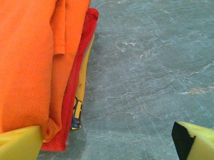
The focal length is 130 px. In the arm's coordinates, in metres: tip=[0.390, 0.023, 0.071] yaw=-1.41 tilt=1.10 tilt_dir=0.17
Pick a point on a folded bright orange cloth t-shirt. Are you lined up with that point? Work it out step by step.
Folded bright orange cloth t-shirt: pixel (27, 66)
Going straight down, the gripper lands at: (108, 146)
Error right in the picture: about -0.055 m
Error up in the picture: about 0.032 m
Picture right, in the arm's axes = (cos(yaw), sin(yaw)) = (cos(-1.41), sin(-1.41)) = (0.160, -0.987)
Picture up, in the arm's axes = (-sin(yaw), cos(yaw)) = (0.987, 0.160)
Move = error right * picture right + error up * picture up = -0.055 * (0.160, -0.987) + 0.032 * (0.987, 0.160) = (0.023, 0.059) m
Goal = tip + move = (0.390, 0.023) + (0.023, 0.059) = (0.413, 0.082) m
Length of the move = sqrt(0.023^2 + 0.059^2) = 0.063 m
Lined up (within 0.02 m)? 0.063 >= 0.02, so no
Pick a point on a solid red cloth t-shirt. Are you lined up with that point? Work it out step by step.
Solid red cloth t-shirt: pixel (87, 30)
Going straight down, the gripper lands at: (108, 146)
Error right in the picture: about -0.029 m
Error up in the picture: about 0.148 m
Picture right, in the arm's axes = (cos(yaw), sin(yaw)) = (cos(-1.41), sin(-1.41)) = (0.160, -0.987)
Picture up, in the arm's axes = (-sin(yaw), cos(yaw)) = (0.987, 0.160)
Move = error right * picture right + error up * picture up = -0.029 * (0.160, -0.987) + 0.148 * (0.987, 0.160) = (0.141, 0.052) m
Goal = tip + move = (0.390, 0.023) + (0.141, 0.052) = (0.531, 0.075) m
Length of the move = sqrt(0.141^2 + 0.052^2) = 0.150 m
Lined up (within 0.02 m)? 0.150 >= 0.02, so no
